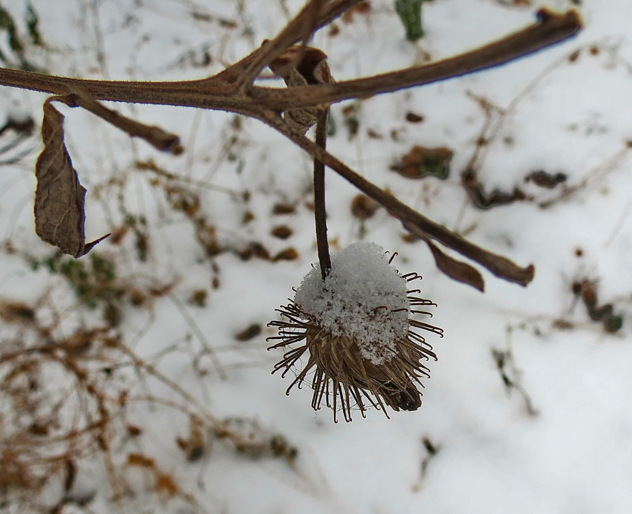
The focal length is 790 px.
How far should the jaws open to grab the curled dry leaf at <58, 190>, in inches?
About 0.3 inches
What's the minimum gripper opening that fits around the dried seed pod at <357, 334>, in inches?
About 1.1 inches
Measure longest side of the twig at <320, 197>. [inches]
About 1.0 inches
The curled dry leaf at <58, 190> — real length, in inches?
About 0.9 inches
how far the snow crystal clump at <359, 300> from the curled dry leaf at <58, 190>
[inches]
About 2.0 inches
What width must the gripper clear to close on the snow crystal clump at <359, 300>, in inches?
About 0.8 inches
